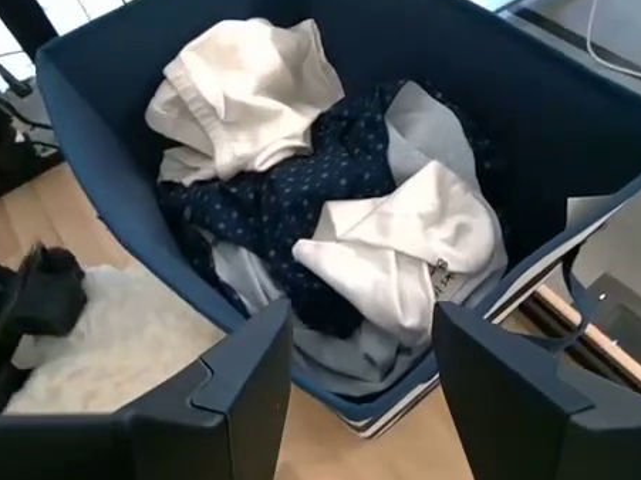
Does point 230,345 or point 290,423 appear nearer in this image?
point 230,345

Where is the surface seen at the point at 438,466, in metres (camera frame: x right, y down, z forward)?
(0.106, 0.205, 0.414)

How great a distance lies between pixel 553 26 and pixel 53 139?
1.970 metres

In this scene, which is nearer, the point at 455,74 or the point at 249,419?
the point at 249,419

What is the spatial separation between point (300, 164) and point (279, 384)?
0.889 feet

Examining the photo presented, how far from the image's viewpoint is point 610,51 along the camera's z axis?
70.24 inches

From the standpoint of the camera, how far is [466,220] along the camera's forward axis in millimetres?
311

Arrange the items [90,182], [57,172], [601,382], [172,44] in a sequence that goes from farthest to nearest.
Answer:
[57,172]
[172,44]
[90,182]
[601,382]

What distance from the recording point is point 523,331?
45.7 cm

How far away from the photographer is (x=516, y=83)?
1.066 ft

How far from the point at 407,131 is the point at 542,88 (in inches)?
3.78

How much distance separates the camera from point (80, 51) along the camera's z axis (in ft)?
1.198

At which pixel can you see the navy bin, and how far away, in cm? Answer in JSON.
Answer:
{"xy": [88, 112], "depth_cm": 38.2}

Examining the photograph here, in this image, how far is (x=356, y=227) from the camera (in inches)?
11.96

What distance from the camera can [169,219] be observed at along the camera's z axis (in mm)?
374

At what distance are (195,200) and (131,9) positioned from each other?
17.1 centimetres

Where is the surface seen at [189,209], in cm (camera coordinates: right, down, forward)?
(-10.1, -2.4, 35.5)

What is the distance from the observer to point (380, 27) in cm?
40.8
